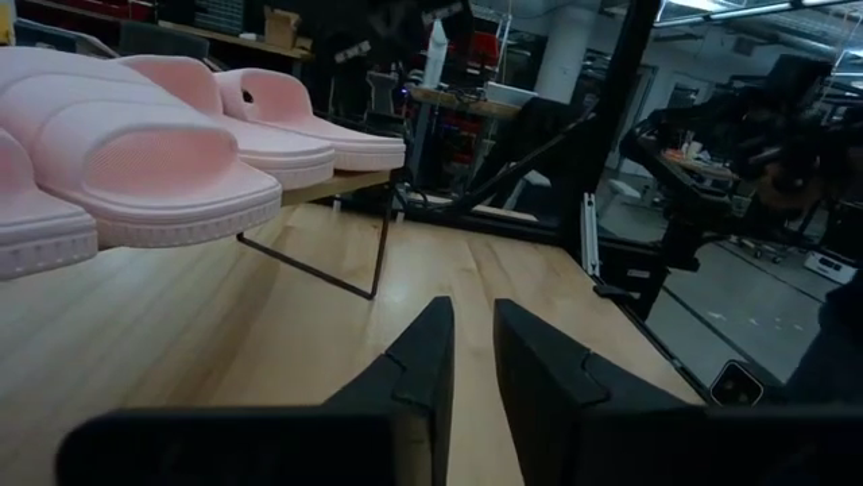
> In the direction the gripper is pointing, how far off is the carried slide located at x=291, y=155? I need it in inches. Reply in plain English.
Only counting the approach direction, the carried slide located at x=291, y=155 is forward of the fingertip plane by 7.2 in.
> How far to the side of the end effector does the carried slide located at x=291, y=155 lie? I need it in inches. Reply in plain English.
The horizontal offset in the image from the tool tip to the carried slide located at x=291, y=155 is 4.0 in to the left.
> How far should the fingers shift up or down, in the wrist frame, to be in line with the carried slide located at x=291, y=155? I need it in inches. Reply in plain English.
For the arm to point straight at the carried slide located at x=291, y=155, its up/down shift in the gripper's own frame is 0.6 in up.
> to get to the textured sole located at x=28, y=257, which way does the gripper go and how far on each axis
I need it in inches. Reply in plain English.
To touch the textured sole located at x=28, y=257, the robot must shift its gripper 5.7 in to the left, 0.1 in up and 1.4 in forward.
